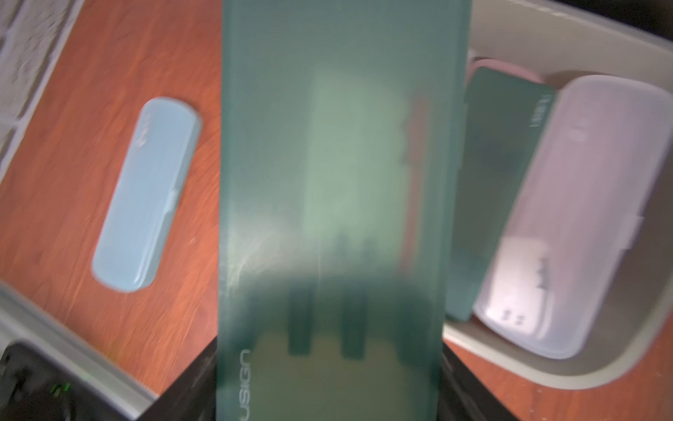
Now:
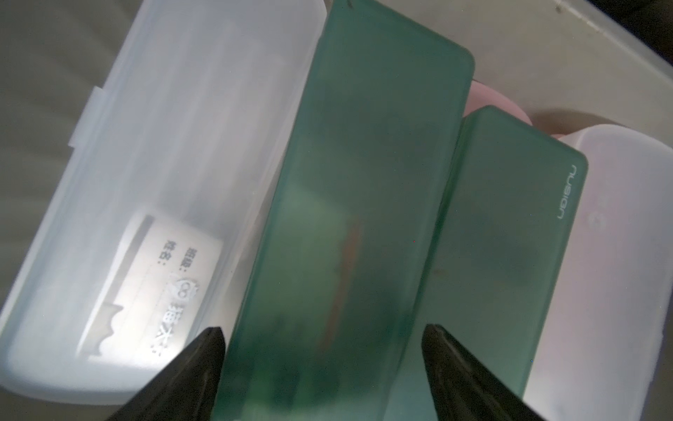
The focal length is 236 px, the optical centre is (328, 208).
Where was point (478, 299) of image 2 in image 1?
[474, 173]
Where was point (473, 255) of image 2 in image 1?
[470, 148]
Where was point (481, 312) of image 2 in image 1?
[475, 180]
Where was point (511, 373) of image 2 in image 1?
[497, 219]
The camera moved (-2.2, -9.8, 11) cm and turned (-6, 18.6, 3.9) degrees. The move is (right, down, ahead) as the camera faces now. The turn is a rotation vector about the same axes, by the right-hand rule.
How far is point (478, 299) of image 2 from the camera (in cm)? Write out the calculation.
In image 1: (474, 173)
Lens distortion: small
Without the rotation = (474, 173) rotated by (6, -18.6, -3.9) degrees = (382, 147)
Parallax in y = 147 − 299 = -152 px
Pixels from centre = 147 − 208 = -61 px
Depth = (focal length × move down − pixels from centre × move ahead) ÷ parallax = (236 × (-9.8) − (-61) × 11) ÷ (-152) = (-2312.8 − (-671)) ÷ (-152) = -1641.8 ÷ (-152) = 10.8 cm
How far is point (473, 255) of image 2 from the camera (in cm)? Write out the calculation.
In image 1: (470, 148)
Lens distortion: small
Without the rotation = (470, 148) rotated by (6, -18.6, -3.9) degrees = (378, 124)
Parallax in y = 124 − 255 = -131 px
Pixels from centre = 124 − 208 = -84 px
Depth = (focal length × move down − pixels from centre × move ahead) ÷ parallax = (236 × (-9.8) − (-84) × 11) ÷ (-131) = (-2312.8 − (-924)) ÷ (-131) = -1388.8 ÷ (-131) = 10.6 cm
